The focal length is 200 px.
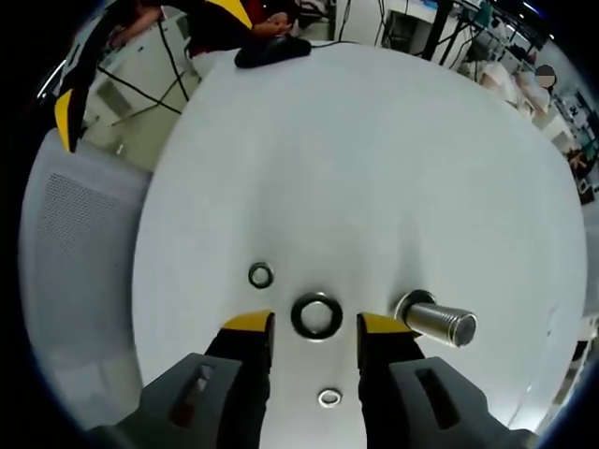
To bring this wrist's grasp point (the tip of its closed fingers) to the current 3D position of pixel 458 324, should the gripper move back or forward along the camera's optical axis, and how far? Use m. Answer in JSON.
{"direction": "back", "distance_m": 0.065}

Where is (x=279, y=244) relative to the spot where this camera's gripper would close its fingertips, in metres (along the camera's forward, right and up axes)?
(0.014, -0.023, 0.050)

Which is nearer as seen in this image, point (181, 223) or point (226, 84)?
point (181, 223)

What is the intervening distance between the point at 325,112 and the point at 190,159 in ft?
0.46

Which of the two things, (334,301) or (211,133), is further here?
(211,133)

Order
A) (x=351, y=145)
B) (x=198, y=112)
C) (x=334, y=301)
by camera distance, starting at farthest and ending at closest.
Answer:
1. (x=198, y=112)
2. (x=351, y=145)
3. (x=334, y=301)

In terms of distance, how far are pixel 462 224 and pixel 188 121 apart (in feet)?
1.01

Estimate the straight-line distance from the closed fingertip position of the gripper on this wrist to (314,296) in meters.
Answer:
0.02

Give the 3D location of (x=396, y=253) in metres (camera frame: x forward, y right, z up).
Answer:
(0.134, 0.065, -0.018)

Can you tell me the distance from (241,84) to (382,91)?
170 millimetres

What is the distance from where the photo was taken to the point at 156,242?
0.14 metres

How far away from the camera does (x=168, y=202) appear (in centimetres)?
15.3

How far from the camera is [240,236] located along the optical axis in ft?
0.47

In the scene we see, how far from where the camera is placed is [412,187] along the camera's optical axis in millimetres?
146

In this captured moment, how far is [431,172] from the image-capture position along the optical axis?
0.489 feet

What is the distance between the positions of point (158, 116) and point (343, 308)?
6.224 feet

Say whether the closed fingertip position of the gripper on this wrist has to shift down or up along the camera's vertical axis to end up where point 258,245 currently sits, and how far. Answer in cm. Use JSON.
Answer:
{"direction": "up", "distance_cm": 5.0}

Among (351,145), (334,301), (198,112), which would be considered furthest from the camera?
(198,112)

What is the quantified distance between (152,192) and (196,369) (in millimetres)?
181

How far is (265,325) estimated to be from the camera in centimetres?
9.4

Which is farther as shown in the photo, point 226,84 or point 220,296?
point 226,84

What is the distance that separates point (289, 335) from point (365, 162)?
0.14m

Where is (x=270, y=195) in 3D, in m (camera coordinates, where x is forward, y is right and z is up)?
(0.149, -0.028, 0.025)

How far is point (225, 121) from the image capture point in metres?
0.17

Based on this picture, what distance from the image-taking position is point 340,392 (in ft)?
0.36

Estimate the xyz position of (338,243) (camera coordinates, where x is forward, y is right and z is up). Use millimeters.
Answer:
(138, 22, -11)

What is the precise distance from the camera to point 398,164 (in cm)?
15.2
